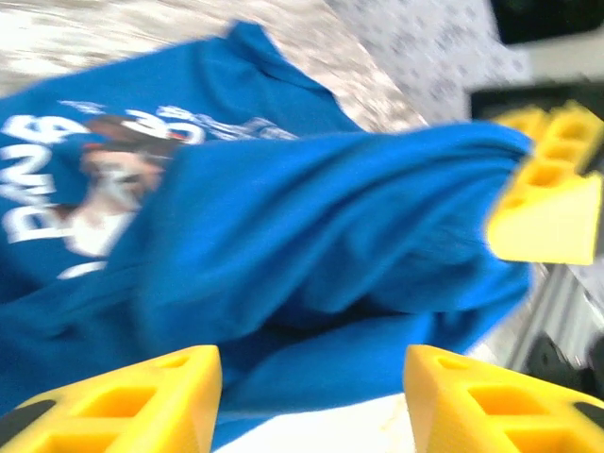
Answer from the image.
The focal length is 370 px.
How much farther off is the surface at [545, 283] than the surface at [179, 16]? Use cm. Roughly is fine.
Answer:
Around 13 cm deeper.
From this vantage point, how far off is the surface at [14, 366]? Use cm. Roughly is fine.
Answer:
Somewhere near 18 cm.
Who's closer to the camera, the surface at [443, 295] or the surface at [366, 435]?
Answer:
The surface at [443, 295] is the nearer one.
